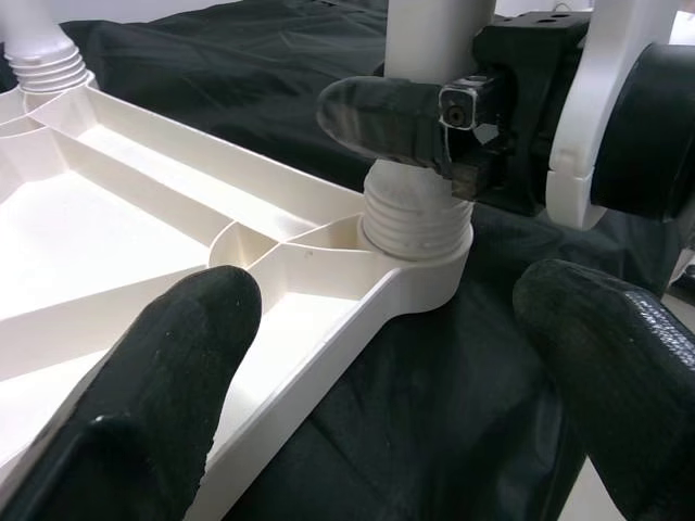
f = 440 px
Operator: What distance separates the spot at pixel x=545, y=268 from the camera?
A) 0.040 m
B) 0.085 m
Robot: B
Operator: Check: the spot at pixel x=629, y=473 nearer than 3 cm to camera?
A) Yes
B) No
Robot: B
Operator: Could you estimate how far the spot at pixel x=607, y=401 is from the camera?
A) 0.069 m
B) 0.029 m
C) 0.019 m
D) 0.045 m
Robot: A
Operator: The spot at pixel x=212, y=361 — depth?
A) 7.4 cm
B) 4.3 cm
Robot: A
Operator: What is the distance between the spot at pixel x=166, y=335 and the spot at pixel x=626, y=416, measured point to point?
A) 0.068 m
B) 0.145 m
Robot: A
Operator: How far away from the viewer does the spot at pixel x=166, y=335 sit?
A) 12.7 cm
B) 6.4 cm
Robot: B
